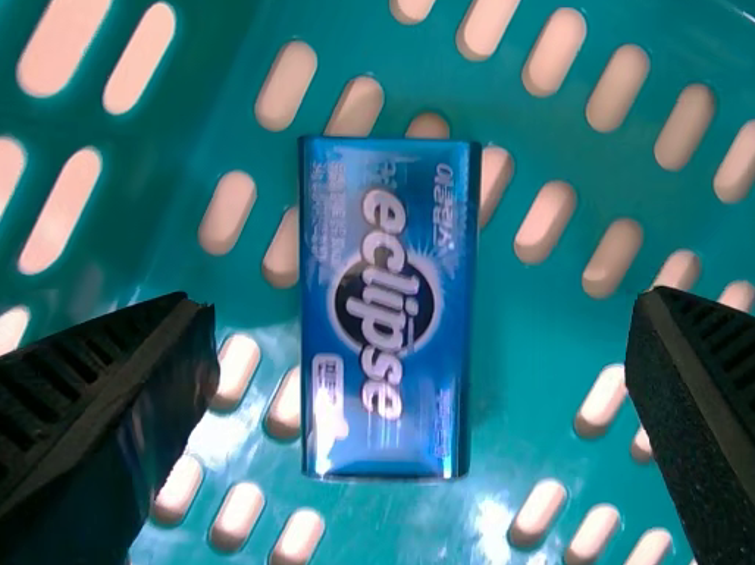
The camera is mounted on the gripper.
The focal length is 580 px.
Give me the width of the blue box at column 388, row 203, please. A rough figure will do. Write numbers in words.

four centimetres

How long is the blue box at column 388, row 203 please? A rough figure will do. Write numbers in words.

eight centimetres

Estimate the true distance between the blue box at column 388, row 203 and the teal basket at column 694, row 97. A rough figure will do. Write numbers in words.

eight centimetres

Could you estimate how far the blue box at column 388, row 203 is from the camera? A rough figure will do. Write numbers in words.

thirteen centimetres

How far does the camera sit from the teal basket at column 694, row 97? A rough figure will do. Write numbers in words.

fourteen centimetres

